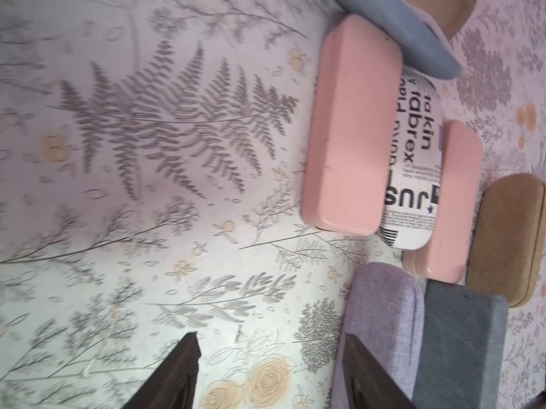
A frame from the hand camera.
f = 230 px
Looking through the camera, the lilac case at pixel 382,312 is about 7.1 inches away.
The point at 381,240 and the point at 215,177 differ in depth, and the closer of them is the point at 215,177.
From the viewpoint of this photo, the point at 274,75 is 7.4 inches away.
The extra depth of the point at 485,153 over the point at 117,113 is 6.9 inches.
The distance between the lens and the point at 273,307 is 7.5 inches.
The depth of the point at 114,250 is 5.7 inches.
